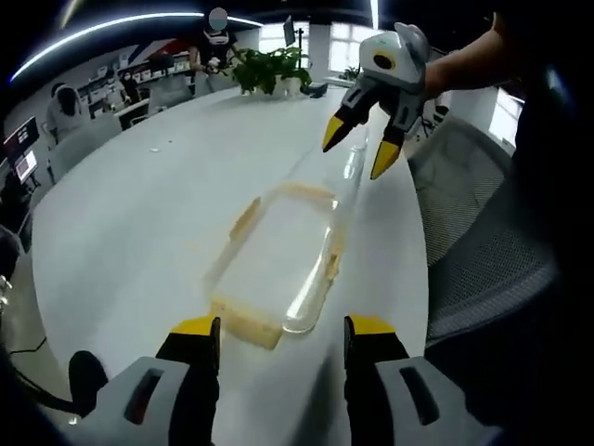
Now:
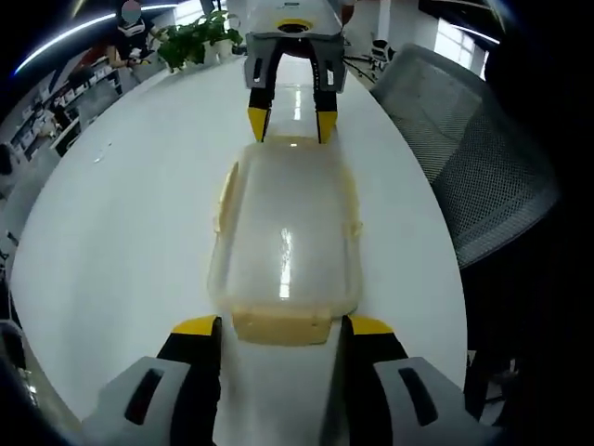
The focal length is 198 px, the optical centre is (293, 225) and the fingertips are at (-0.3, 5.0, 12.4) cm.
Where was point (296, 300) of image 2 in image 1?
[260, 307]
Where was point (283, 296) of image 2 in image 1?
[253, 301]
